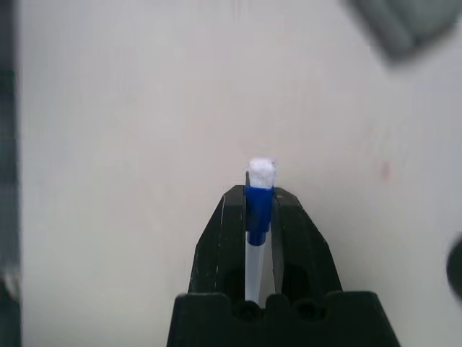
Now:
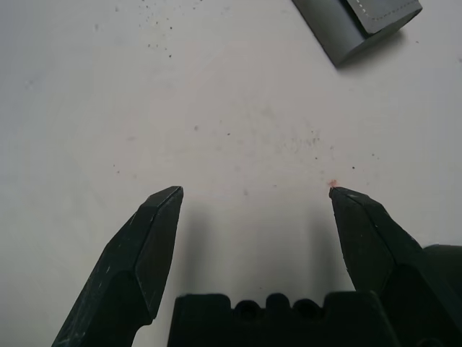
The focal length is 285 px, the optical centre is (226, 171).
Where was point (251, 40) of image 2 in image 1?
[303, 38]
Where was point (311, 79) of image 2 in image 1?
[361, 71]
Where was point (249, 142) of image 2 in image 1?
[303, 133]
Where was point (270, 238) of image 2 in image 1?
[322, 218]
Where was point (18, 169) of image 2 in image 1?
[113, 163]
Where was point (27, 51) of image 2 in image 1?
[113, 63]
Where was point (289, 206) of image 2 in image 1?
[340, 190]
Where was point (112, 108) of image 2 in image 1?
[183, 109]
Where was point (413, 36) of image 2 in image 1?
out of view
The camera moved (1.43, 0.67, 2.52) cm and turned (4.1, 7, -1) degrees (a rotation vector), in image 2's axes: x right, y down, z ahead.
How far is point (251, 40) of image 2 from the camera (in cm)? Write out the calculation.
In image 1: (303, 38)
Lens distortion: small
Without the rotation = (303, 38) rotated by (-4.1, -7, 1) degrees = (267, 66)
Parallax in y = 66 - 40 = 26 px
Pixels from centre = 66 - 171 = -105 px
Depth = (focal length * move down - pixels from centre * move ahead) / parallax = (285 * 0.67 - (-105) * 2.52) / 26 = (190.95 - (-264.6)) / 26 = 455.55 / 26 = 17.5 cm
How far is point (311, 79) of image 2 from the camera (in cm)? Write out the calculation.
In image 1: (361, 71)
Lens distortion: small
Without the rotation = (361, 71) rotated by (-4.1, -7, 1) degrees = (320, 99)
Parallax in y = 99 - 79 = 20 px
Pixels from centre = 99 - 171 = -72 px
Depth = (focal length * move down - pixels from centre * move ahead) / parallax = (285 * 0.67 - (-72) * 2.52) / 20 = (190.95 - (-181.44)) / 20 = 372.39 / 20 = 18.6 cm
